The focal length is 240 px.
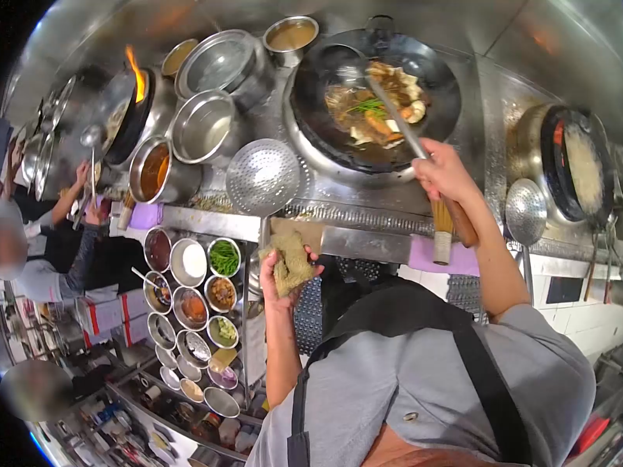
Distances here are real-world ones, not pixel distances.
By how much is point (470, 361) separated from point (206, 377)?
91.0 centimetres

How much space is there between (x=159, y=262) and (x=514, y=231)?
4.259 ft

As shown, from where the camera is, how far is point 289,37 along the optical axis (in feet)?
2.359

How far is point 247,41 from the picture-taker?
0.596m

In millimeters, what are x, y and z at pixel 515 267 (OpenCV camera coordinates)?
(348, 60, 296)

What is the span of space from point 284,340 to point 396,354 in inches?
10.81

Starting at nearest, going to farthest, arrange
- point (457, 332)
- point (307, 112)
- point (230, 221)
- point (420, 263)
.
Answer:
point (457, 332) < point (307, 112) < point (420, 263) < point (230, 221)

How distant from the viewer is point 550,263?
554 mm

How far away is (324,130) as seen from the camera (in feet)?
1.807

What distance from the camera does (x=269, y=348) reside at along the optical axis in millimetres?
458

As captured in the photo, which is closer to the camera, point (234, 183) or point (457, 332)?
point (457, 332)

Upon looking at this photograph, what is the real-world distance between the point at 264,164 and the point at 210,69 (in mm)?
411

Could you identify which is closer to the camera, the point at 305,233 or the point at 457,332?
the point at 457,332

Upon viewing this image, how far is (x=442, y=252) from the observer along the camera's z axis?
0.566m

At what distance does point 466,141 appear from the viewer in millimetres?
653

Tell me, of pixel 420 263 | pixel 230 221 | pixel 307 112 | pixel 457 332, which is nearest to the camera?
pixel 457 332

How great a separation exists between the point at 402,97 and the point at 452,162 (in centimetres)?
34.8

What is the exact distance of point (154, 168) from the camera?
69.1cm

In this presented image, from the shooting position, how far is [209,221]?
73.1 cm

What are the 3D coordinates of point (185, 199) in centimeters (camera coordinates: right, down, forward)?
(-47.5, -12.2, 79.8)

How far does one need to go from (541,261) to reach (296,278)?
34.36 inches

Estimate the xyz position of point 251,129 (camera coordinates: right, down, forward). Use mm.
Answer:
(-220, -361, 768)
